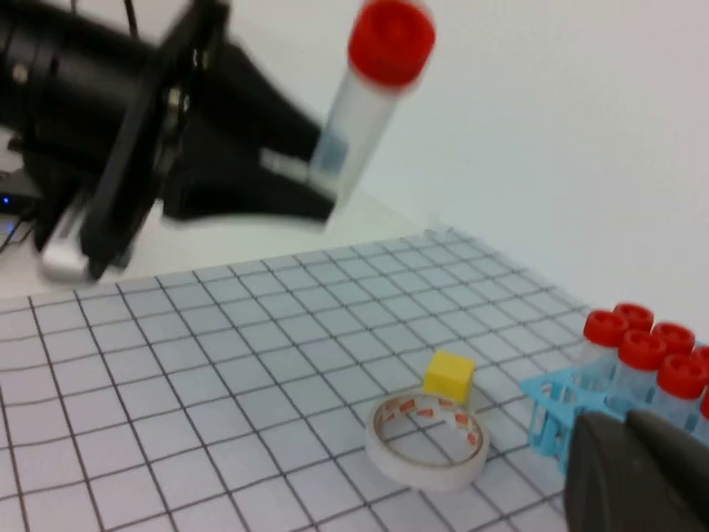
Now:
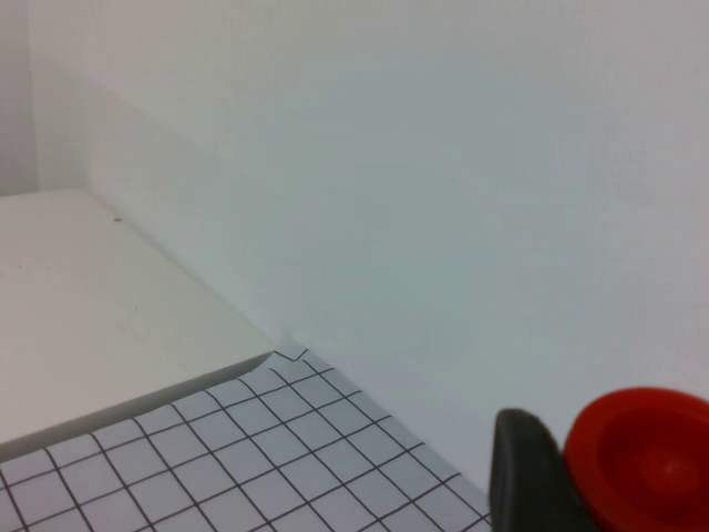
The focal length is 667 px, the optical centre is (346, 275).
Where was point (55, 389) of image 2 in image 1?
[252, 232]
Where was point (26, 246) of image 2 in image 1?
hidden
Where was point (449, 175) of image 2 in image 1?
[591, 30]
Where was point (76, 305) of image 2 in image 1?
hidden
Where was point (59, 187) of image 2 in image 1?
hidden
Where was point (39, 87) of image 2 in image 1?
hidden
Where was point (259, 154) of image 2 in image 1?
hidden
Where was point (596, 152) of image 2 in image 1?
out of view
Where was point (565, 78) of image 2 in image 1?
out of view
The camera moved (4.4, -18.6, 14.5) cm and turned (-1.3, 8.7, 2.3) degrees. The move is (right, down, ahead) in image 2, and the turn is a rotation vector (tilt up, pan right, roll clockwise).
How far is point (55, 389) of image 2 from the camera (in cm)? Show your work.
Match in image 1: (252, 232)
Lens distortion: small
Without the rotation = (252, 232) rotated by (1.3, -8.7, -2.3) degrees = (143, 221)
Disparity in y = 221 - 389 = -168 px
Pixels from centre = 221 - 275 = -54 px
Depth = (focal length * move down - pixels from centre * move ahead) / disparity = (667 * (-18.6) - (-54) * 14.5) / (-168) = (-12406.2 - (-783)) / (-168) = -11623.2 / (-168) = 69.2 cm
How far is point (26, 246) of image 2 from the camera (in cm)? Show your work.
Match in image 1: hidden, so can't triangulate
Depth ~ 96.2 cm
